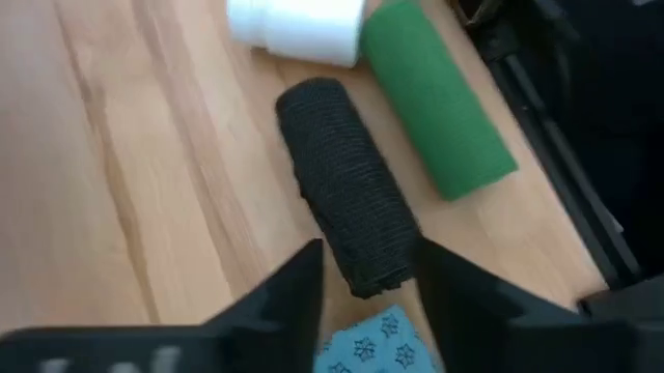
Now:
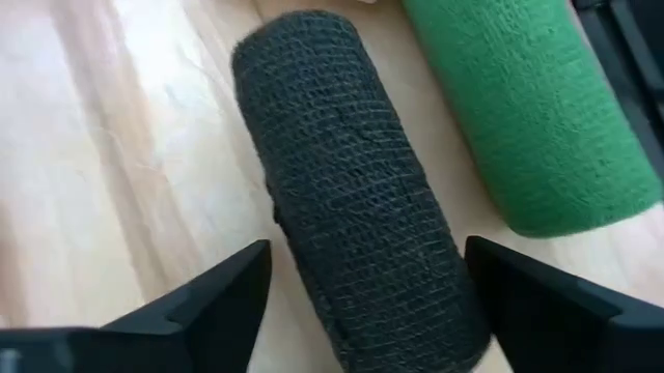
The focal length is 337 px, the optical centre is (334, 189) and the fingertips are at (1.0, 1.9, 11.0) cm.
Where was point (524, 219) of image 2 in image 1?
[447, 191]
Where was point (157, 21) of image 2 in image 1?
[222, 89]
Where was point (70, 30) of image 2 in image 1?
[172, 98]
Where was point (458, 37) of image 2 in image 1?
[401, 87]
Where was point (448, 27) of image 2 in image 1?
[395, 82]
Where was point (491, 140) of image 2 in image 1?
[424, 144]
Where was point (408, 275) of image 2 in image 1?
[380, 214]
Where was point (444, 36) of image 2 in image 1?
[394, 86]
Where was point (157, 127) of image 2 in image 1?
[223, 152]
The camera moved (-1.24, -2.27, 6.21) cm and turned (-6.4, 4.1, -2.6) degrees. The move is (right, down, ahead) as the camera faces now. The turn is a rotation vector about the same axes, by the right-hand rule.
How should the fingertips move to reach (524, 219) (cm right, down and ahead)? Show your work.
Match in image 1: (447, 191)
Lens distortion: small
Corrected for the turn = (447, 191) rotated by (6.4, -4.1, 2.6) degrees = (422, 158)
Shift in x = 422 - 524 = -102 px
Pixels from centre = 422 - 334 = 88 px
Depth = (focal length * move right - pixels from centre * move ahead) / shift = (337 * (-1.24) - 88 * 6.21) / (-102) = (-417.88 - 546.48) / (-102) = -964.36 / (-102) = 9.5 cm
Right of the camera = (x - centre x) * depth / focal length = (524 - 334) * 9.5 / 337 = 5.4 cm
Down from the camera = (y - centre y) * depth / focal length = (219 - 189) * 9.5 / 337 = 0.8 cm
From the fingertips = (right, down, depth) - fingertips = (5.4, 0.8, 9.5) - (1.0, 1.9, 11.0) = (4.4, -1.1, -1.5) cm
Is that point where the fingertips would close? maybe
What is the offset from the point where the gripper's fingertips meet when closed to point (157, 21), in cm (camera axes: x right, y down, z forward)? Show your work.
Match in image 1: (222, 89)
Lens distortion: small
Corrected for the turn = (222, 89) rotated by (6.4, -4.1, 2.6) degrees = (195, 37)
Shift in x = 195 - 157 = 38 px
Pixels from centre = 195 - 334 = -139 px
Depth = (focal length * move right - pixels from centre * move ahead) / shift = (337 * (-1.24) - (-139) * 6.21) / 38 = (-417.88 - (-863.19)) / 38 = 445.31 / 38 = 11.7 cm
Right of the camera = (x - centre x) * depth / focal length = (157 - 334) * 11.7 / 337 = -6.1 cm
Down from the camera = (y - centre y) * depth / focal length = (21 - 189) * 11.7 / 337 = -5.8 cm
From the fingertips = (right, down, depth) - fingertips = (-6.1, -5.8, 11.7) - (1.0, 1.9, 11.0) = (-7.1, -7.7, 0.7) cm
Is that point where the fingertips would close? no
